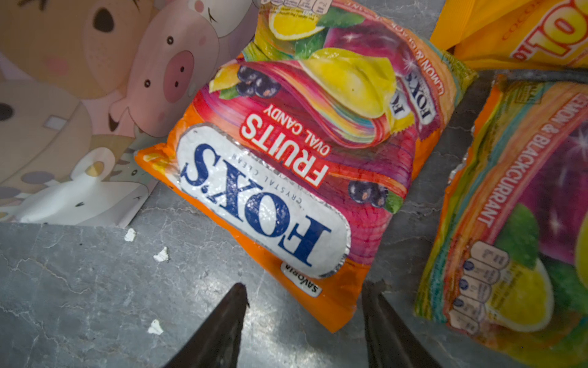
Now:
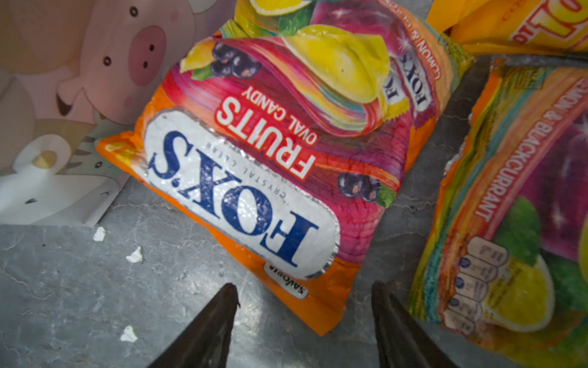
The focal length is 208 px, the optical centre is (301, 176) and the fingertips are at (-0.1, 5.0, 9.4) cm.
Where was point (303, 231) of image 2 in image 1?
[317, 234]
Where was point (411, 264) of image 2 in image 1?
[418, 266]
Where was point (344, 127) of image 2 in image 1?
[354, 140]
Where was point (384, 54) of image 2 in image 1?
[390, 74]
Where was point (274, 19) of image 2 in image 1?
[291, 43]
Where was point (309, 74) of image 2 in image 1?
[323, 93]
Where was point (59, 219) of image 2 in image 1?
[98, 220]
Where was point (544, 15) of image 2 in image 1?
[541, 36]
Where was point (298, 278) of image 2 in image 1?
[312, 277]
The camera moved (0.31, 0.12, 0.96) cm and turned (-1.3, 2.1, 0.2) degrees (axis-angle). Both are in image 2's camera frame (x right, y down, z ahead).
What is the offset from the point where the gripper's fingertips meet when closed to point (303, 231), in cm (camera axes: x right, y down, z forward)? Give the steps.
Match in image 1: (317, 234)
Lens distortion: small
With the camera's turn undone = (317, 234) rotated by (1.3, -2.1, -0.2) degrees = (309, 229)
Shift in x = 309 − 303 = 6 px, too small to triangulate
Estimated depth ≈ 8.7 cm
Right of the camera ≈ 0.1 cm
Down from the camera ≈ 2.1 cm
Offset = (right, down, depth) − fingertips = (0.1, 2.1, 8.7) − (-0.1, 5.0, 9.4) = (0.2, -2.9, -0.7) cm
Would closing now pinch that exact spot? no
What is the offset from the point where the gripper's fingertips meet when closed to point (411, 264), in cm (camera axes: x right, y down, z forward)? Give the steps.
Match in image 1: (418, 266)
Lens distortion: small
With the camera's turn undone = (418, 266) rotated by (1.3, -2.1, -0.2) degrees = (407, 258)
Shift in y = 258 − 264 = -6 px, too small to triangulate
Estimated depth ≈ 10.7 cm
Right of the camera ≈ 5.6 cm
Down from the camera ≈ 4.2 cm
Offset = (right, down, depth) − fingertips = (5.6, 4.2, 10.7) − (-0.1, 5.0, 9.4) = (5.7, -0.8, 1.3) cm
Would closing now pinch that exact spot? no
